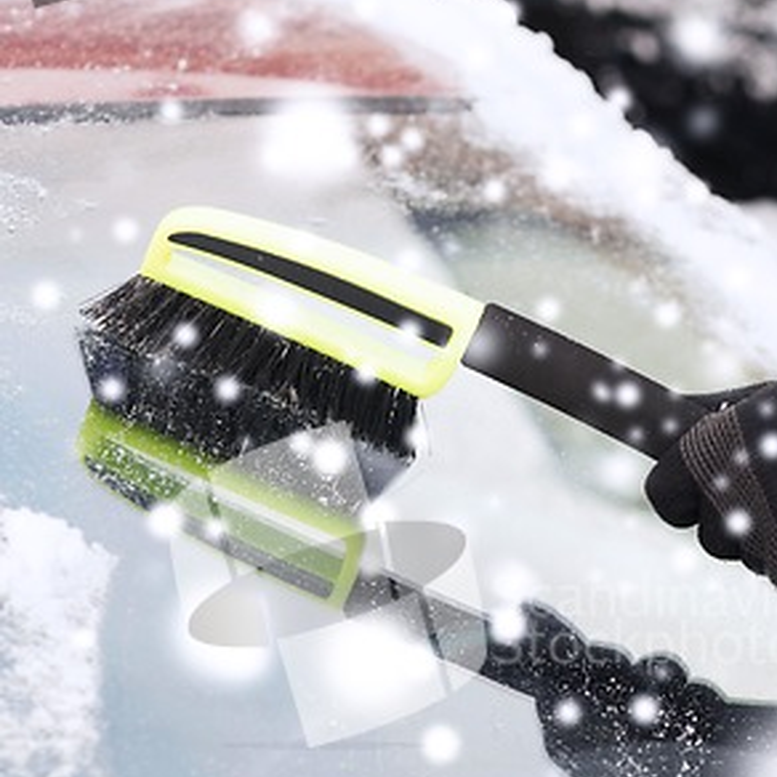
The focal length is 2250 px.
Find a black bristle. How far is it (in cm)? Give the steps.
Pixel: (227, 376)
Edge pixels: (81, 336), (411, 427)
Apparent size = √((411 - 81)² + (427 - 336)²) = 342 px
Actual size ≈ 16.1 cm
Distance = focal length × actual size / apparent size = 2250 × 16.1 / 342 = 105.9 cm
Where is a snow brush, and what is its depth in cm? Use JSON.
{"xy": [355, 360], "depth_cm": 105.5}
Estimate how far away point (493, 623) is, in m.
0.987
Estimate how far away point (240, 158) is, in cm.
125.0
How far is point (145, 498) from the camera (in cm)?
98.9
